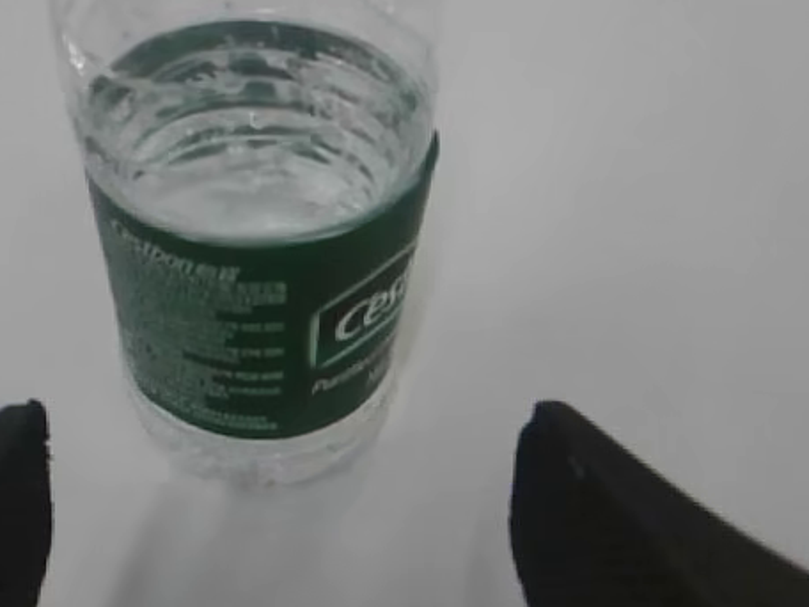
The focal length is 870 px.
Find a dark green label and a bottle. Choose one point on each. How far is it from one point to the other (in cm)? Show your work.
Dark green label: at (256, 341), depth ≈ 14.5 cm
Bottle: at (252, 261), depth ≈ 13.1 cm
Gap across the image ≈ 1.4 cm
Depth gap = 14.5 - 13.1 = 1.4 cm
Straight-line distance = sqrt(gap across the image^2 + depth gap^2) = sqrt(1.4^2 + 1.4^2) = 2.0 cm
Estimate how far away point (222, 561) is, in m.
0.178
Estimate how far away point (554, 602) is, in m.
0.100
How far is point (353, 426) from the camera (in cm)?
17.6
